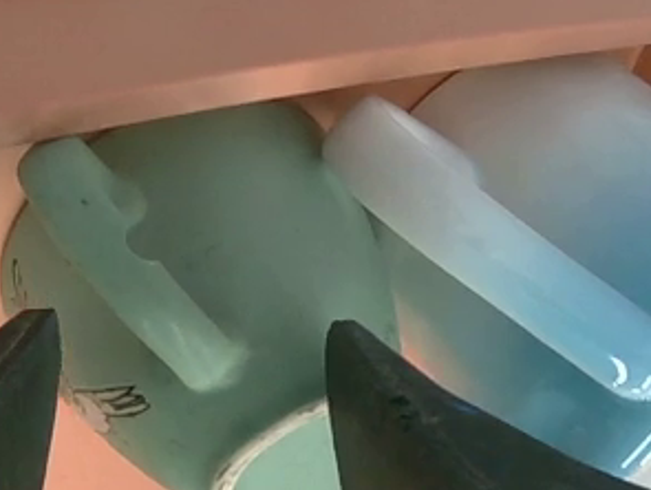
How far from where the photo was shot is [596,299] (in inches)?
6.36

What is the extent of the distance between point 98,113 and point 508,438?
8.2cm

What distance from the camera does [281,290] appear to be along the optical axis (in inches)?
5.96

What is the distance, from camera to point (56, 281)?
156 mm

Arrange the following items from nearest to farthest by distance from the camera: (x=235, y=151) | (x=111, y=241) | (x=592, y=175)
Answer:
(x=111, y=241)
(x=235, y=151)
(x=592, y=175)

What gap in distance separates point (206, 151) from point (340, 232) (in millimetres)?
30

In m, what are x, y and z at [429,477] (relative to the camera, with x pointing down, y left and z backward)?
(0.022, -0.009, -0.084)

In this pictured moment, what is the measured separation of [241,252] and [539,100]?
8.6 cm

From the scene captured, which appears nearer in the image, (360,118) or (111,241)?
(111,241)

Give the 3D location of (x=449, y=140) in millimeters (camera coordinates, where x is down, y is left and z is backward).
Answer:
(-23, -26, -192)

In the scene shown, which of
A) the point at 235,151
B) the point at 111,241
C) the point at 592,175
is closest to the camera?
the point at 111,241

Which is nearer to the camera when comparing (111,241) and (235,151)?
(111,241)

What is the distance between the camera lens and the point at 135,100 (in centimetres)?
14.0

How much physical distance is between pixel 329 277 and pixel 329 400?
2.6cm

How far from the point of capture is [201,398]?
146 millimetres

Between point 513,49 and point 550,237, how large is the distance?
0.039 m

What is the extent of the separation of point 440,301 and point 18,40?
108mm

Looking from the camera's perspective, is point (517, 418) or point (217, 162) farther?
point (517, 418)

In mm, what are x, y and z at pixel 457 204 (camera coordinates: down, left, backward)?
(-7, -23, -159)

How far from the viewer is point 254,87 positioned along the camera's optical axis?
15.2 cm

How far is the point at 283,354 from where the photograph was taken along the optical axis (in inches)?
5.86

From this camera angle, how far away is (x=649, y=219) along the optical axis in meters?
0.179

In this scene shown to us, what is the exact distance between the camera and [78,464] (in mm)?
247
